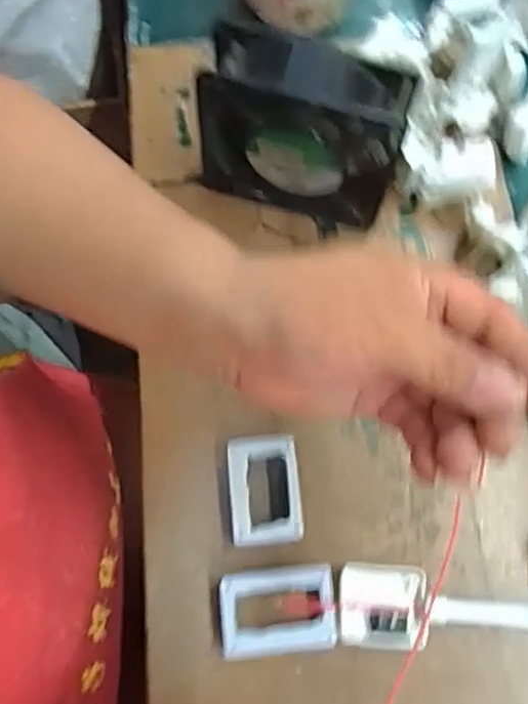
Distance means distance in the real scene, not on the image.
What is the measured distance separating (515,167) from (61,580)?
0.402 m

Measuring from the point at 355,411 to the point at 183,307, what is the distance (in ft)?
0.294

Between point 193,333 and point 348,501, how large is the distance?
16.4 centimetres

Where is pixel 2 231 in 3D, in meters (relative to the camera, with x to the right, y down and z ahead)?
(-0.133, -0.062, 0.354)

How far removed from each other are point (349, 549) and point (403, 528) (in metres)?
0.035

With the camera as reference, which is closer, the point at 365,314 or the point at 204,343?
the point at 365,314

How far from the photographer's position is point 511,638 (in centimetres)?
39.0

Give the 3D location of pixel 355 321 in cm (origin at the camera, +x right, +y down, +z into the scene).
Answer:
(3.5, -1.2, 26.6)

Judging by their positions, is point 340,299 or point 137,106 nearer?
point 340,299

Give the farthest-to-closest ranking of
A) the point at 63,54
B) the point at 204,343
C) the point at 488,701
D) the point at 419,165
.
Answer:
1. the point at 63,54
2. the point at 419,165
3. the point at 488,701
4. the point at 204,343

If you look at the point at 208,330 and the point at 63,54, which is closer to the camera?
the point at 208,330

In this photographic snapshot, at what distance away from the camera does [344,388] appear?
0.948 ft

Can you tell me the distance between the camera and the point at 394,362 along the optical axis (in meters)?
0.267

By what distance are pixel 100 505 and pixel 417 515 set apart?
188 millimetres

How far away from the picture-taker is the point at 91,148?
348 millimetres

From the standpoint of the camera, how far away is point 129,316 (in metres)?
0.324

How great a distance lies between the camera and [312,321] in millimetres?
267

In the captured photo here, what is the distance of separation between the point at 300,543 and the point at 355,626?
5.2 centimetres

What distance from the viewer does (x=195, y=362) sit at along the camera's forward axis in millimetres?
307

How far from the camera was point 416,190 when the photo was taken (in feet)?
1.524

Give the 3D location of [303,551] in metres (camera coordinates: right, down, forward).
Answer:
(0.023, 0.113, 0.395)

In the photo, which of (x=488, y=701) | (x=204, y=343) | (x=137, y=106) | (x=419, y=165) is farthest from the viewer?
(x=137, y=106)

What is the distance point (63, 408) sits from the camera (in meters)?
0.452
